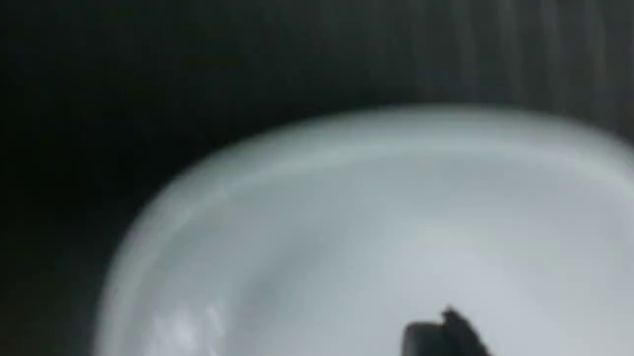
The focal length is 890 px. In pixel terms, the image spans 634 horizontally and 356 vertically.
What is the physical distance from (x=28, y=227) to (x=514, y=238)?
126 millimetres

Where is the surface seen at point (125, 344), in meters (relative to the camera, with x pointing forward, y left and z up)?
(0.229, 0.049, -0.043)

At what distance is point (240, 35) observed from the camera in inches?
8.81

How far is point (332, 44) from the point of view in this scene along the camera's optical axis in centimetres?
22.7

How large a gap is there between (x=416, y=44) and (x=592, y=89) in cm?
4.8

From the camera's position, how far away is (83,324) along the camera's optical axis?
22.7 centimetres

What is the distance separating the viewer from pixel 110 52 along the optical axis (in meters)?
0.221

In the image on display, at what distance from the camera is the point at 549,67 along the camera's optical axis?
23.6 cm

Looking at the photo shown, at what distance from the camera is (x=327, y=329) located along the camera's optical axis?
0.235 meters

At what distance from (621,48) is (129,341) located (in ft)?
0.488

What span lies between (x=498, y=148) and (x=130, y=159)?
95 mm

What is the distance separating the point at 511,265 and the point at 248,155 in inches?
2.98

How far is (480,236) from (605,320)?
4.2cm

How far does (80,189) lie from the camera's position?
0.734 ft

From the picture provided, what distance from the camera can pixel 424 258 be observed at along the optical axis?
0.237m

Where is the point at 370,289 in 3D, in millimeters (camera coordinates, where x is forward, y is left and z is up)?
(236, -14, -29)

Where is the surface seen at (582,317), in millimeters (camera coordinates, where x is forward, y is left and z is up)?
(246, -71, -37)

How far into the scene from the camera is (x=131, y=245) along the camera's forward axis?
22.7 centimetres
